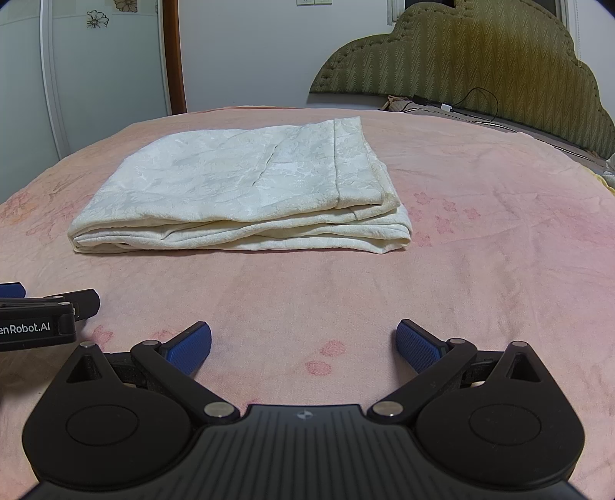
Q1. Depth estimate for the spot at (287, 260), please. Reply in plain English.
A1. 18.7 cm.

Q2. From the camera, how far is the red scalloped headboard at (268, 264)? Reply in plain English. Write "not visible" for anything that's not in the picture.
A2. not visible

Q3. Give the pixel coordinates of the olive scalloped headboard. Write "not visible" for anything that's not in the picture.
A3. (481, 54)

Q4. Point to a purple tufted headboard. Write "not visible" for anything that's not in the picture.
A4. not visible

